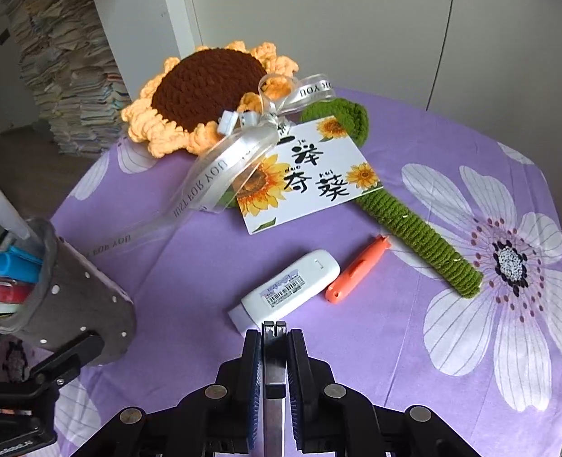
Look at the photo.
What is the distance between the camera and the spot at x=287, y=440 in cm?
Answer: 13.2 centimetres
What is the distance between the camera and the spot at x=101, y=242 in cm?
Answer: 22.5 centimetres
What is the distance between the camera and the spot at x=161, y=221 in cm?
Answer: 23.2 centimetres
